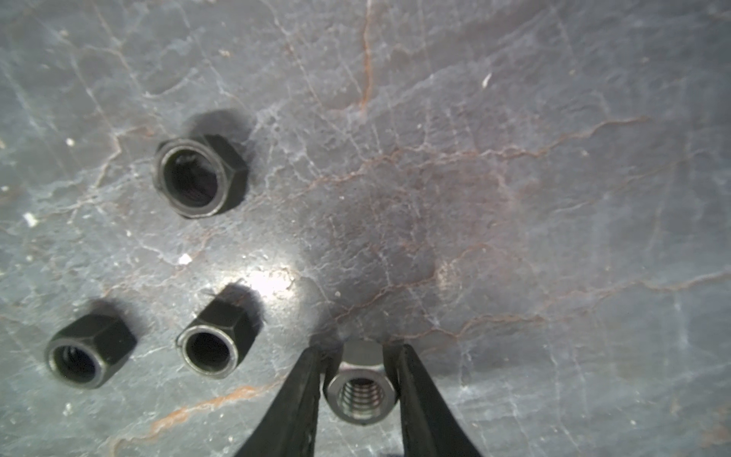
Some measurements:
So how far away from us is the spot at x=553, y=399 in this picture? 10.0 cm
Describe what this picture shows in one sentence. A gripper with two dark fingers holds a metal hex nut above a grey, veined stone-like surface where three darker nuts lie to the left.
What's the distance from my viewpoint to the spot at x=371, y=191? 8.1 cm
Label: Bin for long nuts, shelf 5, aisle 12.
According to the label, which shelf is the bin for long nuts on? Shelf 5
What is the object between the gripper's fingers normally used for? Fastening onto a threaded bolt or rod
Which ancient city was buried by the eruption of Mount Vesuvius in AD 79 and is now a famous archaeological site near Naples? The city was Pompeii.
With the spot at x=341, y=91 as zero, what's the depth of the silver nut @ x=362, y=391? 2.2 cm
